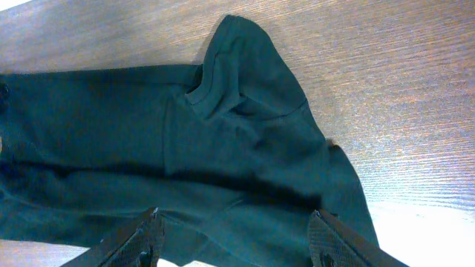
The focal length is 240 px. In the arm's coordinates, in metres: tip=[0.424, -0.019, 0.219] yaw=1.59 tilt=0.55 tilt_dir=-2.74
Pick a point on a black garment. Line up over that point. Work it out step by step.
Black garment: pixel (188, 139)
Spot straight below the gripper: (273, 172)
Offset right in the picture ≈ -0.120 m
Offset up in the picture ≈ 0.042 m
Picture right, in the arm's axes = (cos(yaw), sin(yaw)) = (cos(1.59), sin(1.59)) = (-0.019, 1.000)
Picture up, in the arm's axes = (-sin(yaw), cos(yaw)) = (-1.000, -0.019)
Move = offset right · picture right + offset up · picture up = -0.120 · (-0.019, 1.000) + 0.042 · (-1.000, -0.019) = (-0.040, -0.121) m
Goal = tip + move = (0.424, -0.019) + (-0.040, -0.121) = (0.384, -0.140) m
Distance to move = √((-0.040)² + (-0.121)²) = 0.127 m
Already lined up (within 0.02 m)? 0.127 ≥ 0.02, so no
